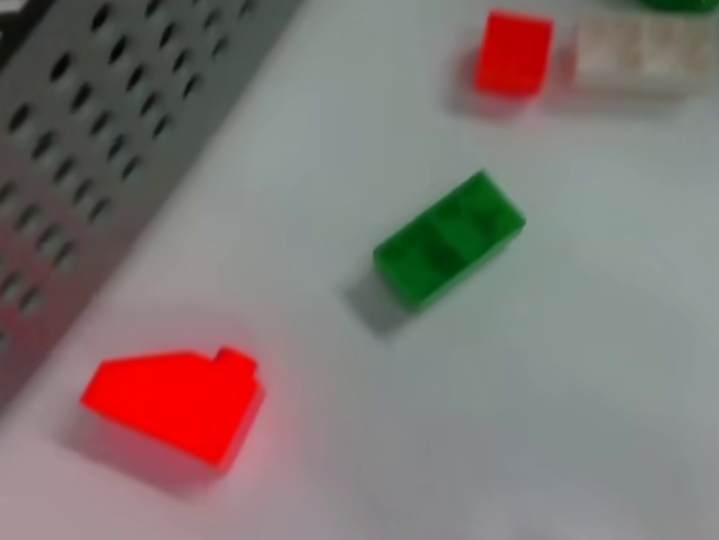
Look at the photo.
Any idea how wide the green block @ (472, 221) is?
My estimate is 1.6 cm.

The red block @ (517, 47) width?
Approximately 1.6 cm.

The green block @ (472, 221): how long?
That's around 3.2 cm.

